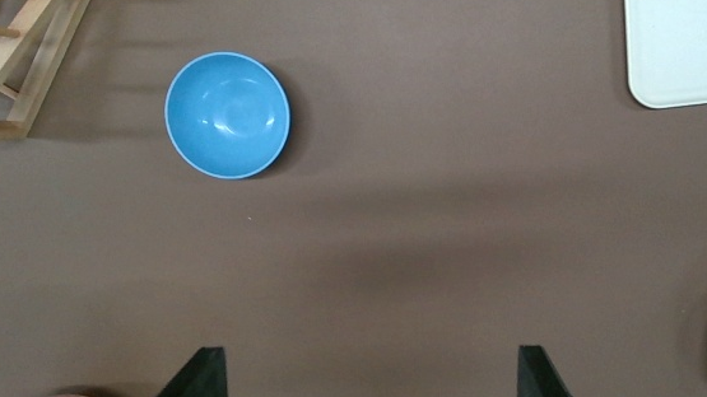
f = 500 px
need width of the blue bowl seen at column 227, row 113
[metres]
0.135 m
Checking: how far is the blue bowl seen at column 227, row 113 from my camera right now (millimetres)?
559 mm
